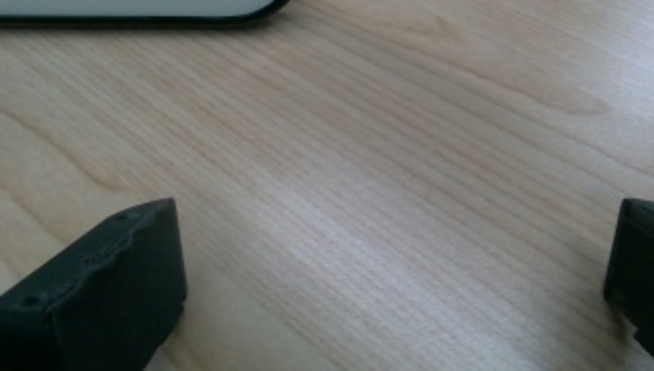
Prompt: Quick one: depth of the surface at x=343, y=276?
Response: 9.7 cm

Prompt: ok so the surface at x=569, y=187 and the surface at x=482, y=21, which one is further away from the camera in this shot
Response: the surface at x=482, y=21

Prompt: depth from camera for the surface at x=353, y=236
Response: 10.1 cm

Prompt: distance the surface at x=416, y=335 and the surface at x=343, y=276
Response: 2.0 cm

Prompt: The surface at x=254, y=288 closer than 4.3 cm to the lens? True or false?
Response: false

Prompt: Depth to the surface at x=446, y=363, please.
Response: 8.7 cm

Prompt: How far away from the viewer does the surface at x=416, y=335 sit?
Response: 9.0 cm

